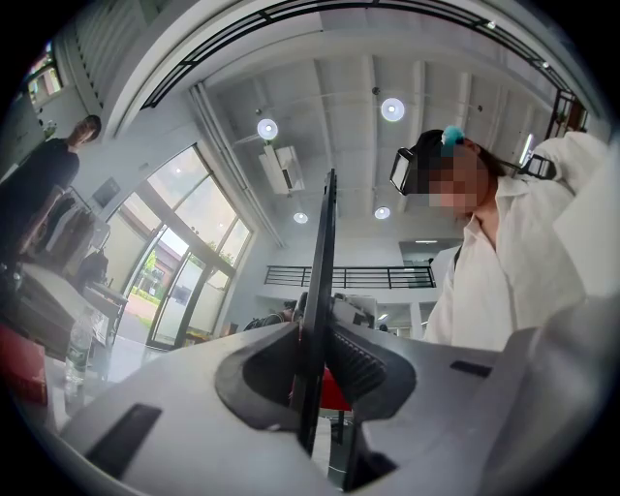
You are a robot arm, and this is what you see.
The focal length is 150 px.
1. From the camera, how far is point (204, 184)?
about 339.2 centimeters
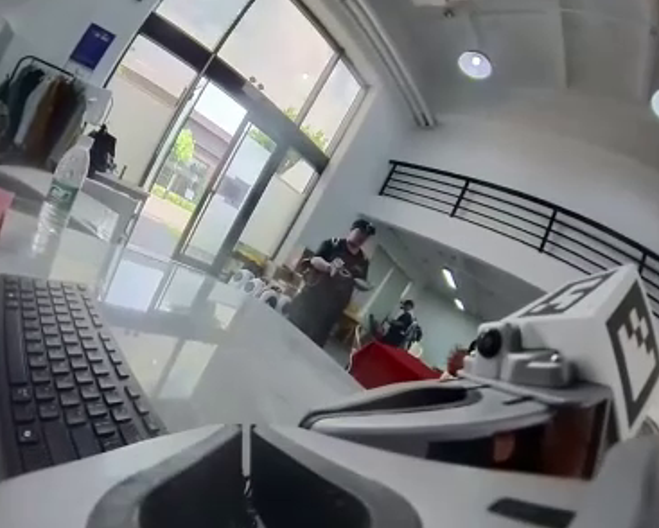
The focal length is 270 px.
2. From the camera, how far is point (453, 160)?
about 505.7 centimeters
